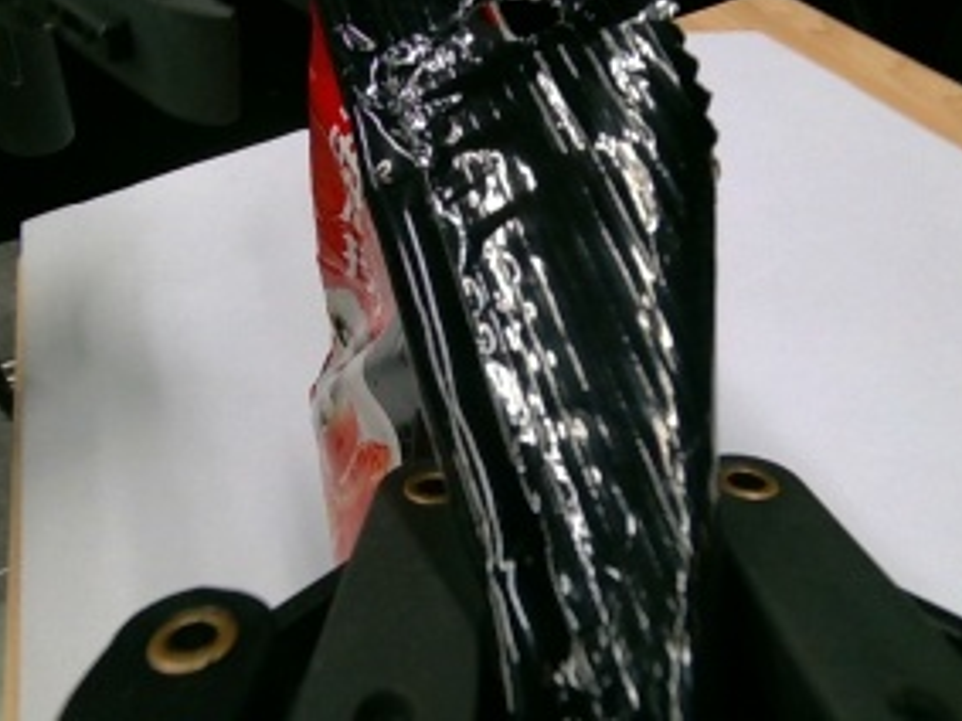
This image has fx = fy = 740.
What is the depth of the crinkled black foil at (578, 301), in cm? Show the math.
Actual size ≈ 3.0 cm
Opposite edges: (410, 346), (712, 266)
Size in the image = √((712 - 410)² + (346 - 266)²) = 312 px
Distance = focal length · actual size / size in the image = 740 · 3.0 / 312 = 7.1 cm
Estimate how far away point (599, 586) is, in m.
0.061
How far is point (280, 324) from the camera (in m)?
0.380
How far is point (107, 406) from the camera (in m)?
0.355
